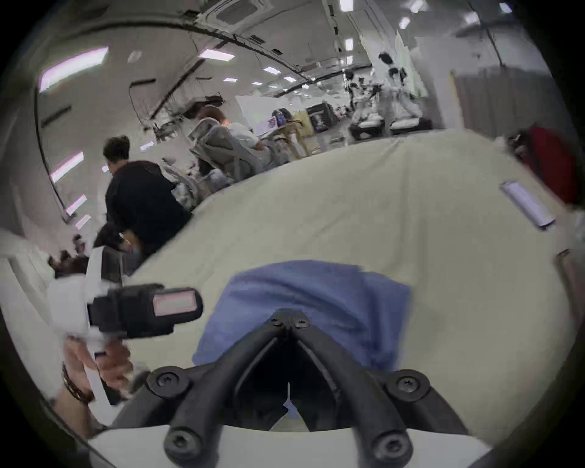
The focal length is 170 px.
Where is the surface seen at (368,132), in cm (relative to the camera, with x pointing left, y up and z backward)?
(-152.0, 204.2, -289.2)

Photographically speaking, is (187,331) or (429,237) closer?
(429,237)

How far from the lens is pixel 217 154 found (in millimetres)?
1165

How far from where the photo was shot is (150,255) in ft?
2.787

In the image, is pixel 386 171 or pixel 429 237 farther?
pixel 386 171

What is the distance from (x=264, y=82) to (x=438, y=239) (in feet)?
26.071

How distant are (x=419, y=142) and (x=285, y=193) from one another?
2.102 feet

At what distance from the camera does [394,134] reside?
2167 millimetres

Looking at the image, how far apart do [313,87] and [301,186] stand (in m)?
7.022

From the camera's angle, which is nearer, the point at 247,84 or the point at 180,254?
the point at 180,254

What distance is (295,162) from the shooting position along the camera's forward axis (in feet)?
3.293

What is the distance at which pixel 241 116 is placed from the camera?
17.207ft

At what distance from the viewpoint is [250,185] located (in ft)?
3.136

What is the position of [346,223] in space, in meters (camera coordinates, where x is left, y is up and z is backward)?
(-0.105, 0.021, -0.327)

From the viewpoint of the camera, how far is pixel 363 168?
525 millimetres

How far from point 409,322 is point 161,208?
1.189 metres

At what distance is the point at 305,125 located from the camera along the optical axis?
579.2 cm

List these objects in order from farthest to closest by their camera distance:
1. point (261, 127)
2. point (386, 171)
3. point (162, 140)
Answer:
point (162, 140), point (261, 127), point (386, 171)

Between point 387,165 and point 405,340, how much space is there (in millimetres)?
511

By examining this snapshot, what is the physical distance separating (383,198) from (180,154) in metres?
7.935

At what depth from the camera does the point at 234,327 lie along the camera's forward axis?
0.165 meters

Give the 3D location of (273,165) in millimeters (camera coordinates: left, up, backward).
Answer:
(166, 603, -1449)

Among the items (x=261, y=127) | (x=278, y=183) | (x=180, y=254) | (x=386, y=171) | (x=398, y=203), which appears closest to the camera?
(x=398, y=203)
